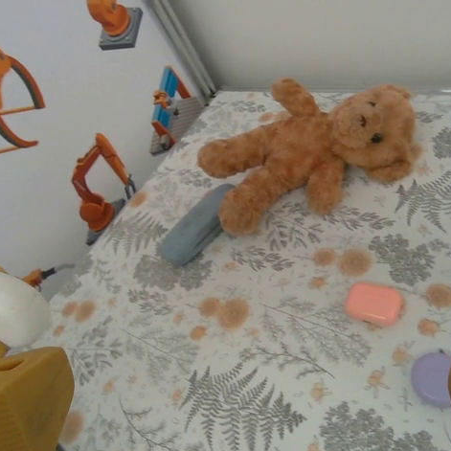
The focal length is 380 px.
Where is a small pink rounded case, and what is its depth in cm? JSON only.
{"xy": [373, 304], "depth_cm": 41.7}
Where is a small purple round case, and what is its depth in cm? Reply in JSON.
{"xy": [433, 378], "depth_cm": 35.3}
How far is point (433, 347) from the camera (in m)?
0.39
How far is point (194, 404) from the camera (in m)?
0.45
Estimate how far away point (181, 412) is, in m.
0.46
